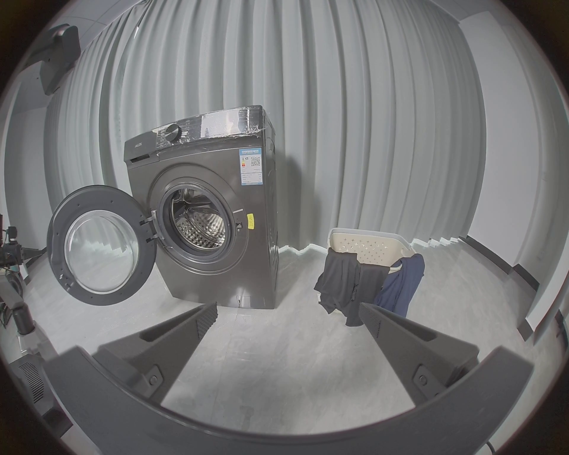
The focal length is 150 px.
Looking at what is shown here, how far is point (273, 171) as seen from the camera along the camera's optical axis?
0.684m

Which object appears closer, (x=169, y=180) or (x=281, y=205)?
(x=169, y=180)

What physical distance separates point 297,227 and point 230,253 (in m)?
0.645

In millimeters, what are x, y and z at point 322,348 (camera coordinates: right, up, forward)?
(153, -502, 527)

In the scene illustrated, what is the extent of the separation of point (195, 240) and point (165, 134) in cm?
48.5

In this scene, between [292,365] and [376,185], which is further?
[376,185]

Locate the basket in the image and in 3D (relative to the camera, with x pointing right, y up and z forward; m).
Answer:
(371, 246), at (0.451, -0.103, 0.742)

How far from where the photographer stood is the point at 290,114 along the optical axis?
86.0cm

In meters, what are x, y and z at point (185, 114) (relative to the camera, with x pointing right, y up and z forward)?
(-0.681, 0.772, 0.798)

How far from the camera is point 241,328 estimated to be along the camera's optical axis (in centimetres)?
62.2

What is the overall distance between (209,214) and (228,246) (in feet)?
1.194

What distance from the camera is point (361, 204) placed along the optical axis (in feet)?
3.605

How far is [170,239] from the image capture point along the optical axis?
568mm

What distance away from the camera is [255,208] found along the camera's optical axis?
0.497m

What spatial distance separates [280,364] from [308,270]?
60.6cm

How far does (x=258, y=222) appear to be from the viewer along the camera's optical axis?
0.517 metres

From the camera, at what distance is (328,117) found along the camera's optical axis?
855mm

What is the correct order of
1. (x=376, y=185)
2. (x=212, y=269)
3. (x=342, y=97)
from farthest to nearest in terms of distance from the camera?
(x=376, y=185)
(x=342, y=97)
(x=212, y=269)
